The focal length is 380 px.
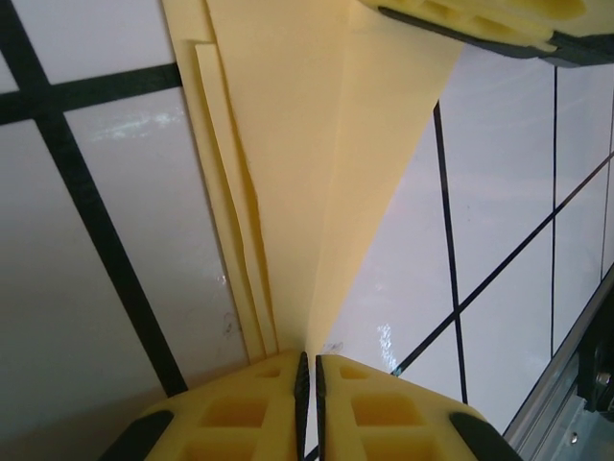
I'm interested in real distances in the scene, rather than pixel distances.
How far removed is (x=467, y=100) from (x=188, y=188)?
0.338 ft

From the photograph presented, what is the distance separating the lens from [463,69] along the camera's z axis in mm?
124

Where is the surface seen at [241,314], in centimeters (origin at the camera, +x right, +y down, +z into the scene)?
(-1.4, 1.8, 8.2)

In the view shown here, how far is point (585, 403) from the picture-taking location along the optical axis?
0.970 ft

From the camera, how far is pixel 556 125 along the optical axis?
18.4 cm

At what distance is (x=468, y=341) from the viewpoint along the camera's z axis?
157mm

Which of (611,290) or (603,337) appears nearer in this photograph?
(603,337)

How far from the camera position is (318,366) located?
85 millimetres

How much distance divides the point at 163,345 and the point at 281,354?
0.090 feet

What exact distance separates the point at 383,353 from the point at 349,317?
0.023 metres

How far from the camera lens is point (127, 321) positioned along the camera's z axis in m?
0.067

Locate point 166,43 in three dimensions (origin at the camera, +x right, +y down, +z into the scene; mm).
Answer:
(-24, -32, 64)

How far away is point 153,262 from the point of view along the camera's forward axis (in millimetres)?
69

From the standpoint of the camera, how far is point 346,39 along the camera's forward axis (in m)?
0.089

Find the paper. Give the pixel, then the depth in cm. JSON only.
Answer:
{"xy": [288, 173], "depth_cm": 8.5}

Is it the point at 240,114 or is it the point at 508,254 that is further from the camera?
the point at 508,254

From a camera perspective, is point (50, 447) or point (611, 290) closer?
point (50, 447)
